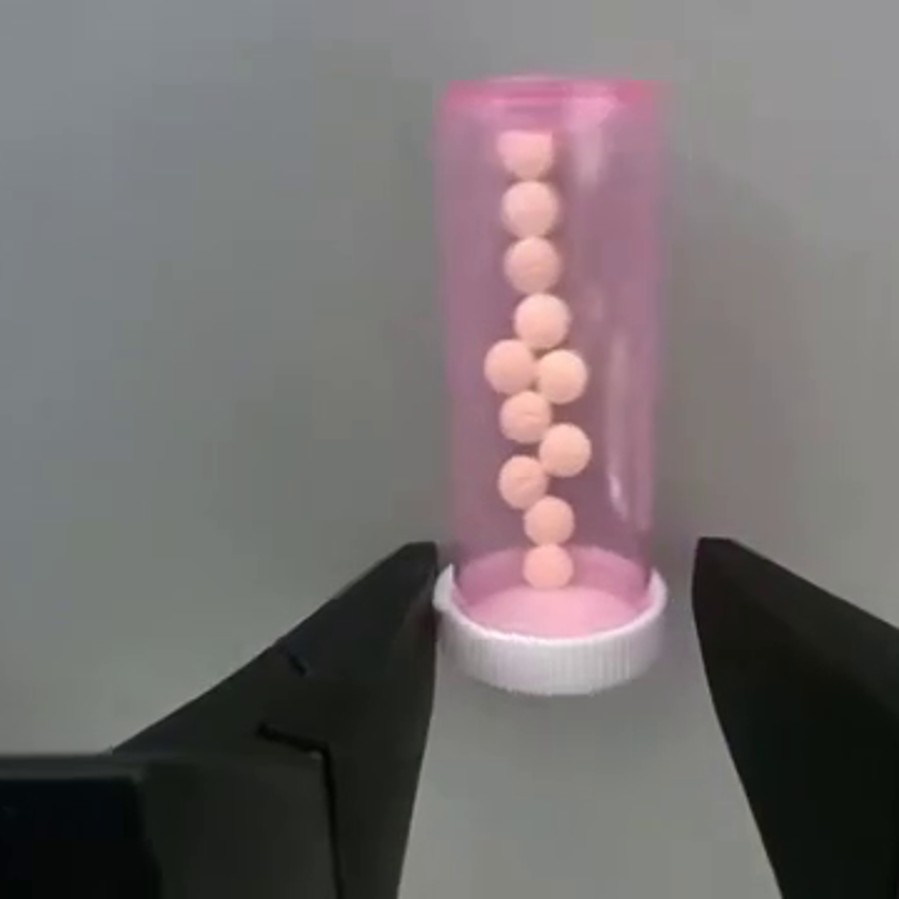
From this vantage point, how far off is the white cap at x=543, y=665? 3.6 in
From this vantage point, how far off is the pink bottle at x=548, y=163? 3.6 in
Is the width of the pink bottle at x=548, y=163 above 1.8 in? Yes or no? no
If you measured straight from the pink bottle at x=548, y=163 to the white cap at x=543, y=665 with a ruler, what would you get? 2.2 in
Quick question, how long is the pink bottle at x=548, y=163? 2.7 in
